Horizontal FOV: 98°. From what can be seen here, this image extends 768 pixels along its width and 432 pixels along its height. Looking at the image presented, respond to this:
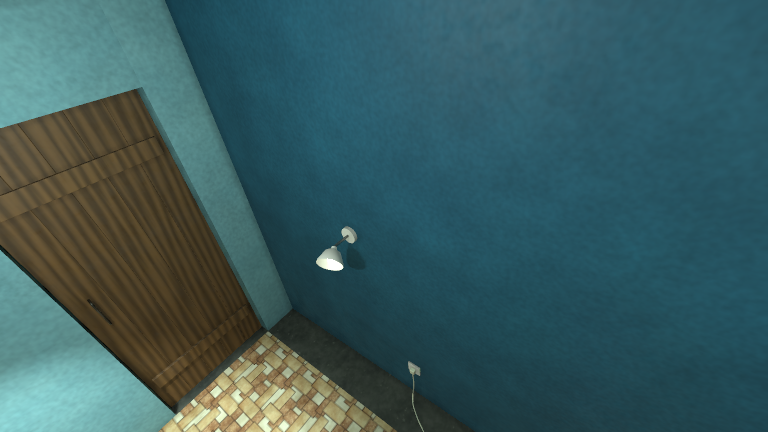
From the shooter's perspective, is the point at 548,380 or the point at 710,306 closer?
the point at 710,306

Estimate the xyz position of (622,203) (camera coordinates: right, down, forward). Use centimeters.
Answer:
(60.1, -3.2, 85.1)

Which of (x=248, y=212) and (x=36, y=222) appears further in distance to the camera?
(x=248, y=212)

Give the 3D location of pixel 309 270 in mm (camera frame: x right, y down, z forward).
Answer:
(-508, 372, 2303)

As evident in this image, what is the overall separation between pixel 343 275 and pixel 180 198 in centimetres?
107.1

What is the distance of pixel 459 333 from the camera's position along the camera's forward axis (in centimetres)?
161.0

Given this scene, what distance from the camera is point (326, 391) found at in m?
2.38

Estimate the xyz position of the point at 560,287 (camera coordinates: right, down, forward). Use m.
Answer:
(0.579, 0.235, 1.107)

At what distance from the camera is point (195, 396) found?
2443mm

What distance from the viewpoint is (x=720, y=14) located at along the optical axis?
58.7 centimetres

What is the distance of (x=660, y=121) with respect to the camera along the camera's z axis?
71.7 cm

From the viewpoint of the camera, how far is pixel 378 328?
213.3 centimetres

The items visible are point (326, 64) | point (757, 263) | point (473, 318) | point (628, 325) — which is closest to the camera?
point (757, 263)

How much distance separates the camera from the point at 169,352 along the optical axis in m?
2.25

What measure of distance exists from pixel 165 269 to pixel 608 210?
227.9 cm

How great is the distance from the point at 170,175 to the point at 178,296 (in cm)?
80.1

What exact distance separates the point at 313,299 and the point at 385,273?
1051 millimetres

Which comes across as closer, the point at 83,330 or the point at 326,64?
the point at 326,64

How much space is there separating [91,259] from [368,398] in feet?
6.00

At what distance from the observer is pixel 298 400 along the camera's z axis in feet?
7.70

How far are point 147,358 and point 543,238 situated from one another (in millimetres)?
2419

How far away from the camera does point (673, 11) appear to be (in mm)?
619

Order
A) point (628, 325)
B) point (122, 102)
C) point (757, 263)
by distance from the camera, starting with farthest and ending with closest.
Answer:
point (122, 102)
point (628, 325)
point (757, 263)
